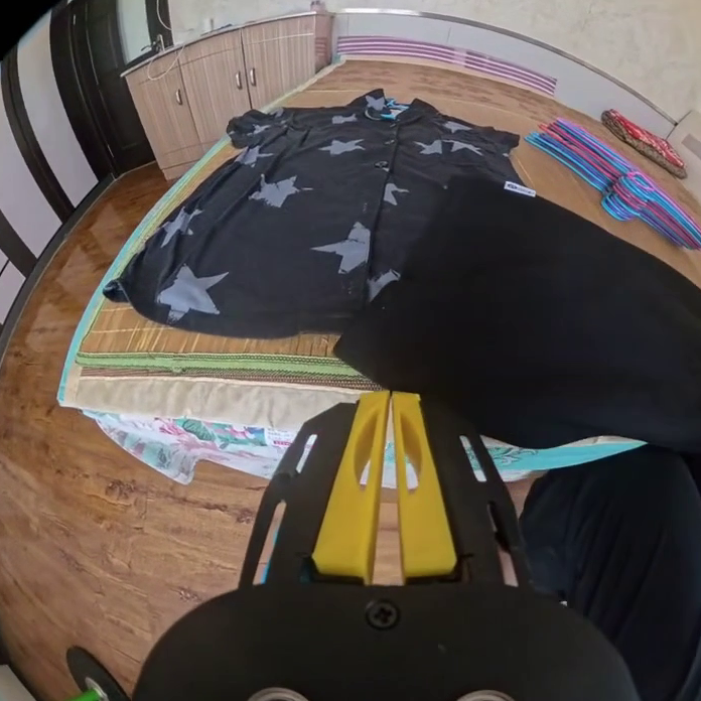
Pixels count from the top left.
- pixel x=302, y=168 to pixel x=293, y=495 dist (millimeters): 493
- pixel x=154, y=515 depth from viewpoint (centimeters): 73
